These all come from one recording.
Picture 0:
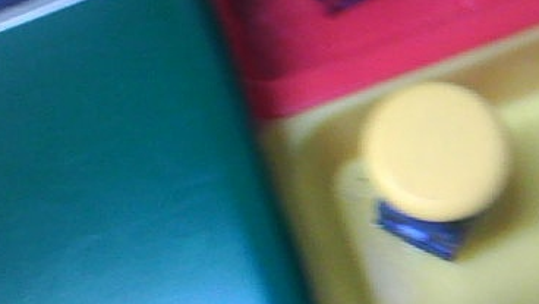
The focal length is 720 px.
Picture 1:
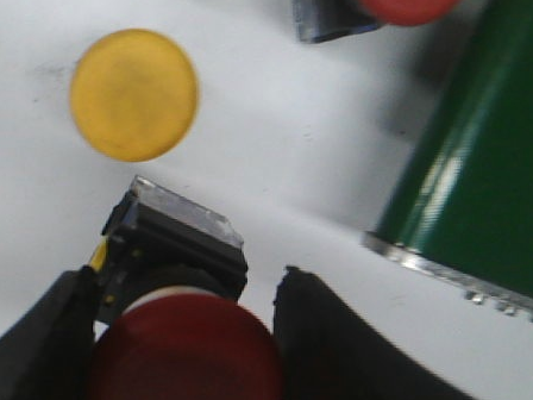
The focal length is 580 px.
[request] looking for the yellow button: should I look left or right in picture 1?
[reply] left
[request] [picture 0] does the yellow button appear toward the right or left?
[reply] right
